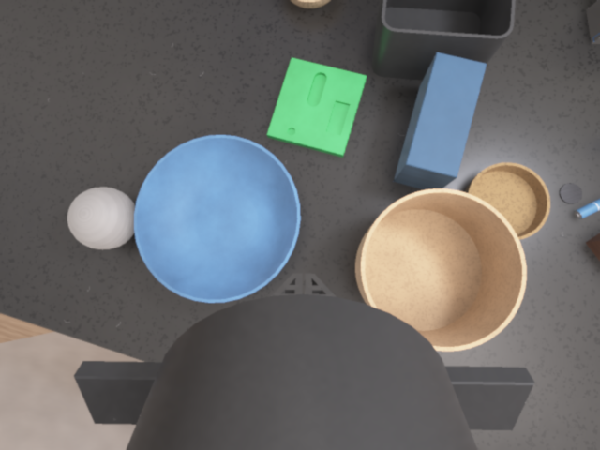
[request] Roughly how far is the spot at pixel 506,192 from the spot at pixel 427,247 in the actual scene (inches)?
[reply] roughly 4.2 inches
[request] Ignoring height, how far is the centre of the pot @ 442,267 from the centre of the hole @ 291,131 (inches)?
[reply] roughly 8.2 inches
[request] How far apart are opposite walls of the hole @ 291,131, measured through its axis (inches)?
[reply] roughly 0.4 inches
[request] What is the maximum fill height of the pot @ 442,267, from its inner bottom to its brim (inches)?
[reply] roughly 3.2 inches
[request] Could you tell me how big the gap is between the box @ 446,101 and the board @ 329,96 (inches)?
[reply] roughly 2.4 inches
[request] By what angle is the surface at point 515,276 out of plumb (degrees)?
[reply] roughly 0°
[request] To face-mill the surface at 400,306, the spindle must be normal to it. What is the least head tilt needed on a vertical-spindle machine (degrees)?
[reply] roughly 0°
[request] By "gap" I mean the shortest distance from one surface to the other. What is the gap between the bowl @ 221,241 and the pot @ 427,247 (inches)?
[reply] roughly 2.5 inches
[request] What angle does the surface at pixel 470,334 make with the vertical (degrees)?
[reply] roughly 1°
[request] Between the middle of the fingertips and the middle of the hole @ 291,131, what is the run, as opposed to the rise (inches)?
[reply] roughly 6.6 inches
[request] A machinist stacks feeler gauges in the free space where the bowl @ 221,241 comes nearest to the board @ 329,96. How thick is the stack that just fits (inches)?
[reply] roughly 1.5 inches
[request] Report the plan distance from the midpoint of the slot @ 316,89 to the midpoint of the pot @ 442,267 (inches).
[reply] roughly 9.2 inches
